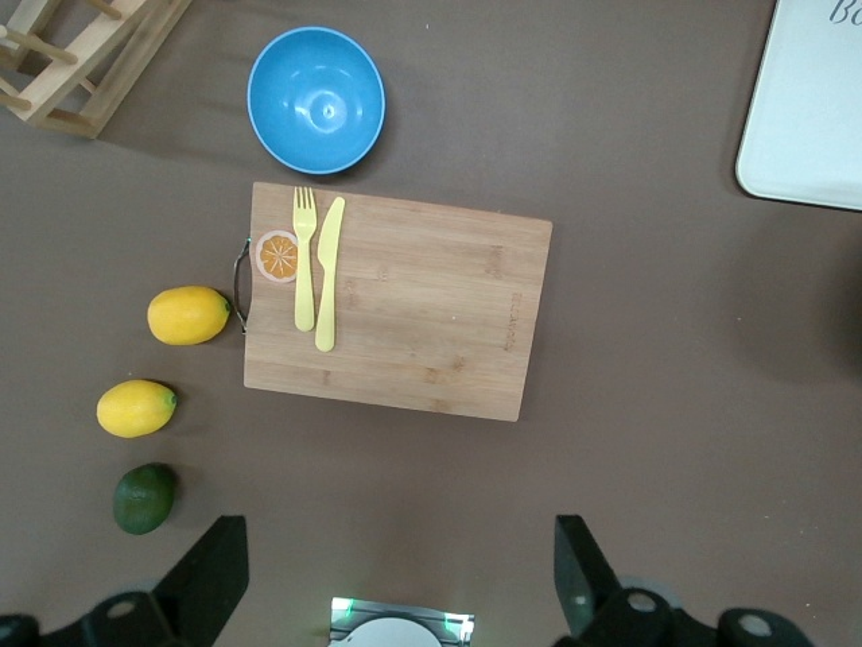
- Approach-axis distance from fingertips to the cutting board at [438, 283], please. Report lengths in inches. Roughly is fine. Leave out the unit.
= 17
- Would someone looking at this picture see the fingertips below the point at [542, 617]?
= no
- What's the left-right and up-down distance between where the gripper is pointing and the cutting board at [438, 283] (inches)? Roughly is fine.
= right 1, up 3
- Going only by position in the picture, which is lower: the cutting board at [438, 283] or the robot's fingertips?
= the robot's fingertips
